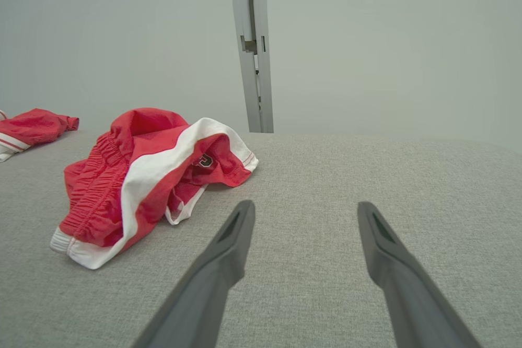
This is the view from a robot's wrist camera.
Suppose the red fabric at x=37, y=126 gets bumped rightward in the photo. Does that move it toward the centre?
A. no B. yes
B
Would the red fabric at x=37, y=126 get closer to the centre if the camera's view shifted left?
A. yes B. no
A
